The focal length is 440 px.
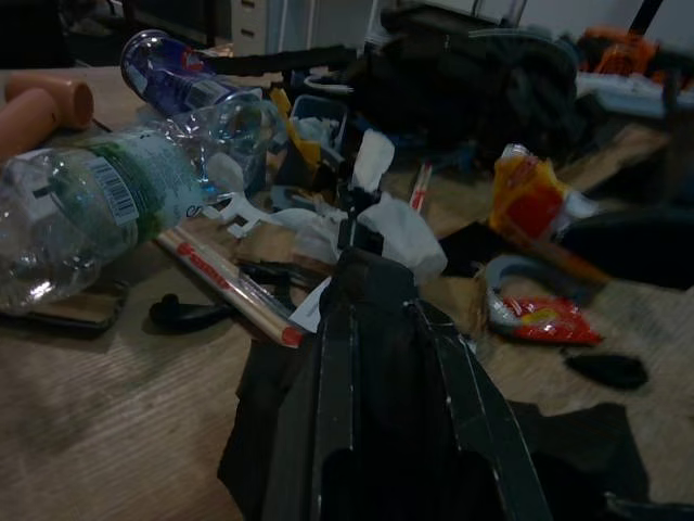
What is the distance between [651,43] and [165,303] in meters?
0.80

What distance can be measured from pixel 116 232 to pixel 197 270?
0.166 feet

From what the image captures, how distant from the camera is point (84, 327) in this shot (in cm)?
20.8

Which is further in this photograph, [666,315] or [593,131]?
[593,131]

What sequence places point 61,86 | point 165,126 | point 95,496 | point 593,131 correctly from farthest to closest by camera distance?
point 593,131 → point 61,86 → point 165,126 → point 95,496

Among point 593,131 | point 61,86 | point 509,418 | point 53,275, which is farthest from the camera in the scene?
point 593,131

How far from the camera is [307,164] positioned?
31.3 centimetres

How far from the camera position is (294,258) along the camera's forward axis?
0.26 metres

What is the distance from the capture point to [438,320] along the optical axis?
0.10 m

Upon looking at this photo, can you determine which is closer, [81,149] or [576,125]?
[81,149]

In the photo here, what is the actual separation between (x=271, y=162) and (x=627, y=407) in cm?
27.5

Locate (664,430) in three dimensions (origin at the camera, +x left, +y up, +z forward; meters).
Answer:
(-0.156, -0.084, 0.216)

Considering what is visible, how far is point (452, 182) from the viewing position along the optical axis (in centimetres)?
39.0

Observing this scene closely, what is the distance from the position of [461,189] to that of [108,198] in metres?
0.28

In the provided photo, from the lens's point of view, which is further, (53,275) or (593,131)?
(593,131)

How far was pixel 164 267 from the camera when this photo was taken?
25.0 centimetres

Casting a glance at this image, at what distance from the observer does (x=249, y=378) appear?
0.421 feet

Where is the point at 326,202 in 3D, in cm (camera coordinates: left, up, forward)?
(1.5, 3.8, 29.0)

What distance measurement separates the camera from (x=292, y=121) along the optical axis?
1.023 feet

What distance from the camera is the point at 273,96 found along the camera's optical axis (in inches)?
11.75

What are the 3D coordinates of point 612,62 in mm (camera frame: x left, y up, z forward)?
(-389, 294, 644)

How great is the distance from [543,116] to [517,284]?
0.563ft

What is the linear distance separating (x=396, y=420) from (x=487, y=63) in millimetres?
352
